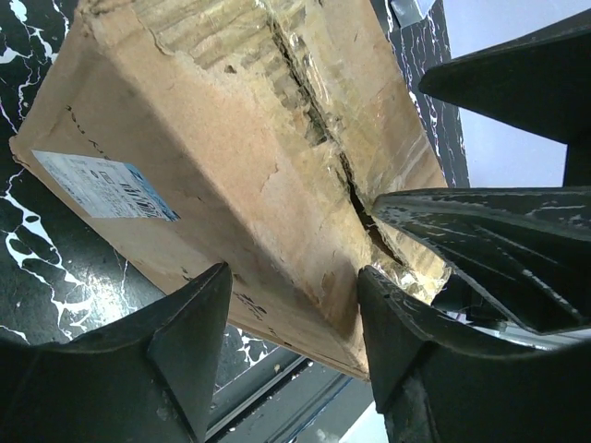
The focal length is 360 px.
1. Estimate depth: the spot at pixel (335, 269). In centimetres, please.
~13.1 cm
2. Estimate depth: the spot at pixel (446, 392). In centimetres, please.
~6.2 cm
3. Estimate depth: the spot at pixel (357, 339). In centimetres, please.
~14.0 cm
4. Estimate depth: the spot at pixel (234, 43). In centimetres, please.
~9.7 cm
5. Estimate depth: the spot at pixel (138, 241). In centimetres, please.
~19.7 cm
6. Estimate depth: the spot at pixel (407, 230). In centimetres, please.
~14.4 cm
